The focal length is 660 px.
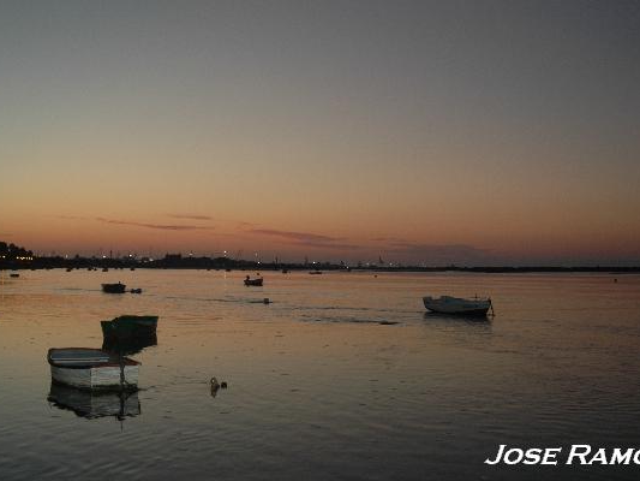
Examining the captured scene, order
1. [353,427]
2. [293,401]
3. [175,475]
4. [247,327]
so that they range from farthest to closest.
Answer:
[247,327], [293,401], [353,427], [175,475]

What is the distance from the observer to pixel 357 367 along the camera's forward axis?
36417 mm

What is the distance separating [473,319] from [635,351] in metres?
27.6

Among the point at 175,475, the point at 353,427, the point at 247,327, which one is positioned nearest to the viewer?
the point at 175,475

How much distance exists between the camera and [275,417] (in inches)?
947

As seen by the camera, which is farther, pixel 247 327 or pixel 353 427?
pixel 247 327

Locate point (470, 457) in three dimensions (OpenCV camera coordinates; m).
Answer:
(4.46, 6.44, 19.52)

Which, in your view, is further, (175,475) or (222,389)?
(222,389)

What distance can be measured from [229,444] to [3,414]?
9502mm

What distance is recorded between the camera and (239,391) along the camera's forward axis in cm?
2880

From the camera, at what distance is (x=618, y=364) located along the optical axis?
128 feet

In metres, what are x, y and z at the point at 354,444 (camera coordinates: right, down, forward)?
(1.09, 6.39, 20.65)

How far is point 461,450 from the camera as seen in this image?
66.1ft

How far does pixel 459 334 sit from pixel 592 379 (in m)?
22.5

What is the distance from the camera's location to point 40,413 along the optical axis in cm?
2454

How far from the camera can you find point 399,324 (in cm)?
6611

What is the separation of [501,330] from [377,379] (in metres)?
32.3

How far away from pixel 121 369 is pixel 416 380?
45.4 feet

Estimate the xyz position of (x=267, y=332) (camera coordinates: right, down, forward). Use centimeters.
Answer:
(-443, 771, 5530)

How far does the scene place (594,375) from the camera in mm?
34760

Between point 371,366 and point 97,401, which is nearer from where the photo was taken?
point 97,401

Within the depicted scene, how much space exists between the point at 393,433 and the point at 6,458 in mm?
11790

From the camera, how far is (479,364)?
37.8 metres
